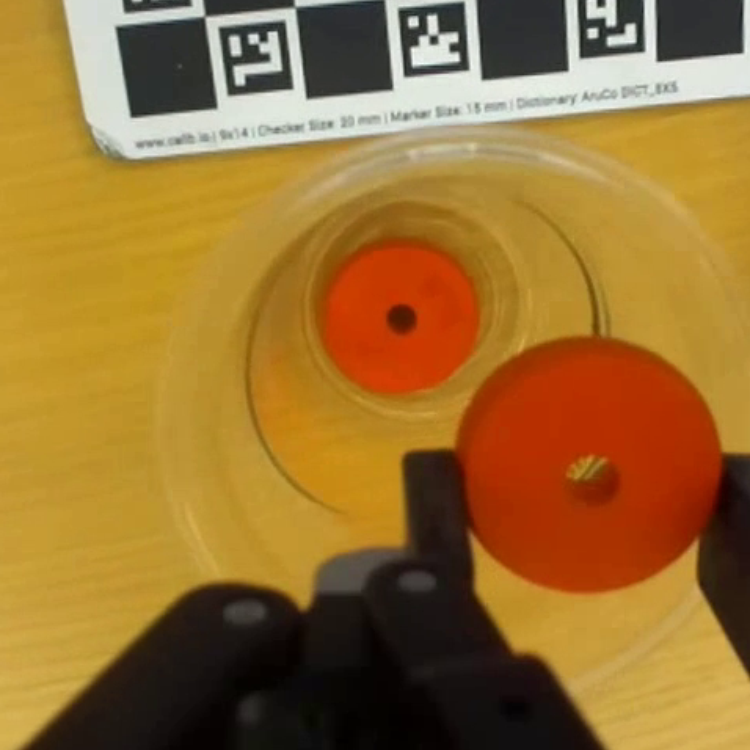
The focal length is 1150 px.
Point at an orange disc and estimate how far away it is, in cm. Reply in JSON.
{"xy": [586, 432], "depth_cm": 15.9}
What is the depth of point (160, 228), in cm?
27.6
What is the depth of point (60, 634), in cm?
30.4
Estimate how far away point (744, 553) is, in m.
0.152
